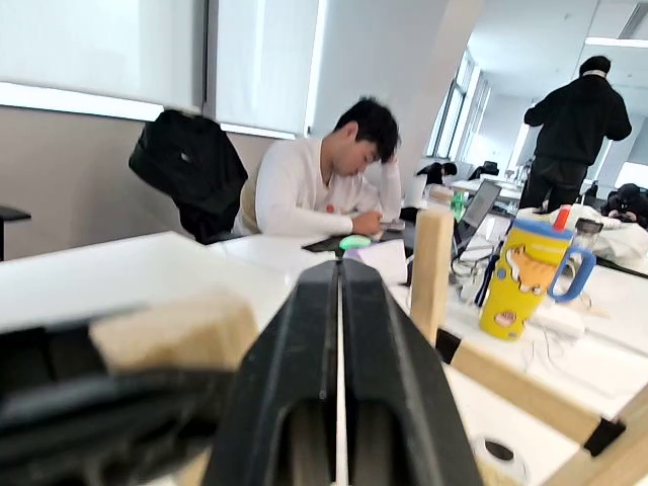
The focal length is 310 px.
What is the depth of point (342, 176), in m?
1.139
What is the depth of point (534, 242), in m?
0.475
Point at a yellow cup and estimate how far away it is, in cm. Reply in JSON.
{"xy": [537, 250], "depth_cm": 47.5}
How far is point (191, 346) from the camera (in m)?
0.104
